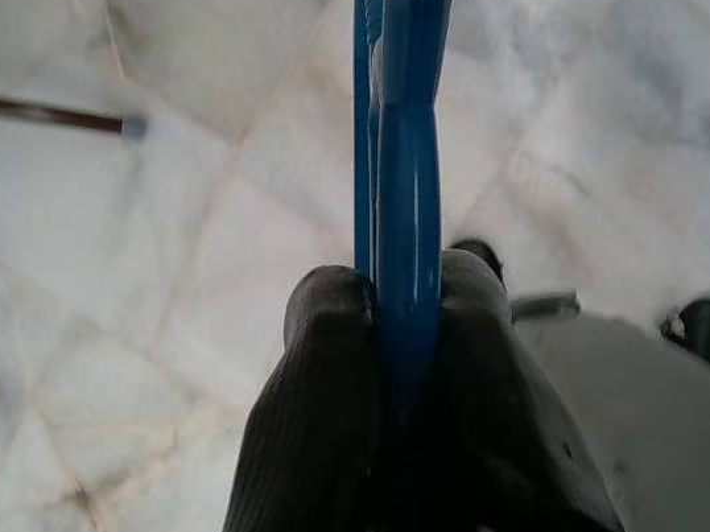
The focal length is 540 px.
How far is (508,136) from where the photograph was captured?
0.61 m

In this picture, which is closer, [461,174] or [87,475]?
[461,174]

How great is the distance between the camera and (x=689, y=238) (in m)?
0.61

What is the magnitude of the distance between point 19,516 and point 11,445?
0.337 feet

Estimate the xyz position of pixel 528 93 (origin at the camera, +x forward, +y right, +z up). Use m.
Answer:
(0.606, 0.196, 0.196)

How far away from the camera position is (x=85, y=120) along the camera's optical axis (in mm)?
603

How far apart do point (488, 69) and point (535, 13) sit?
0.08 meters

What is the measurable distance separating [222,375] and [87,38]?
446 mm

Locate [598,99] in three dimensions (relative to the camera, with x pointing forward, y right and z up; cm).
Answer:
(60.2, 27.4, 18.7)

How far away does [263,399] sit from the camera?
0.06 m

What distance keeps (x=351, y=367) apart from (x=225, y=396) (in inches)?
26.40

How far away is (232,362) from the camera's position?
68.5 centimetres

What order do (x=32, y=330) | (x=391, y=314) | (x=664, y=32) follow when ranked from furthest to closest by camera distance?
(x=32, y=330), (x=664, y=32), (x=391, y=314)

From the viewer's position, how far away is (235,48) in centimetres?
62.9

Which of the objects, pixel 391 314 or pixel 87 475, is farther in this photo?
pixel 87 475

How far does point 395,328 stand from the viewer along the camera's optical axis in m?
0.07

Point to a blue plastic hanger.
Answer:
(405, 137)

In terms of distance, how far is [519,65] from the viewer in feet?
1.98
